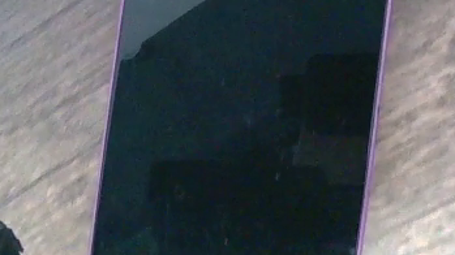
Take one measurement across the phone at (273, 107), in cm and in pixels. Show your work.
Actual size ≈ 7.1 cm
Edge pixels: (111, 87), (376, 120)
Apparent size = √((376 - 111)² + (120 - 87)²) = 267 px
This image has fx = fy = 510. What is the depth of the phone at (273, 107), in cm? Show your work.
Depth = focal length × actual size / apparent size = 510 × 7.1 / 267 = 13.6 cm
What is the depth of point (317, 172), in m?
0.128
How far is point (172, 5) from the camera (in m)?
0.136
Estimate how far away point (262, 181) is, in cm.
13.1
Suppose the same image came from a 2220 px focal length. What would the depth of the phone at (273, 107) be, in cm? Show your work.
Depth = focal length × actual size / apparent size = 2220 × 7.1 / 267 = 59.0 cm
